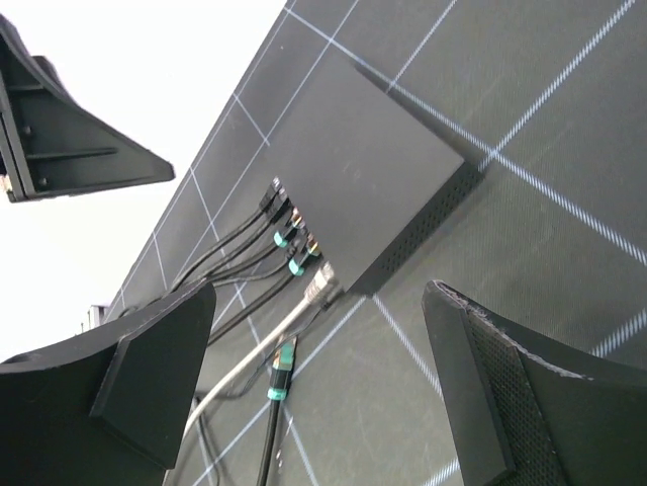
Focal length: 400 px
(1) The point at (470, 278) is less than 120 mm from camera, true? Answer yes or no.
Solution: No
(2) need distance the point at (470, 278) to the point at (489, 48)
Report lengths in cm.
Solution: That's roughly 13.8 cm.
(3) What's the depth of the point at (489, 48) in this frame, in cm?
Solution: About 23.2 cm from the camera.
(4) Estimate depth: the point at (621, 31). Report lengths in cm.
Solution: It's 18.3 cm away.
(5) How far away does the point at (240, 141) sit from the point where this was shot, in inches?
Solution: The camera is 16.6 in from the point at (240, 141).
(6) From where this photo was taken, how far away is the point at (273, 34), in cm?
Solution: The point at (273, 34) sits about 42.8 cm away.
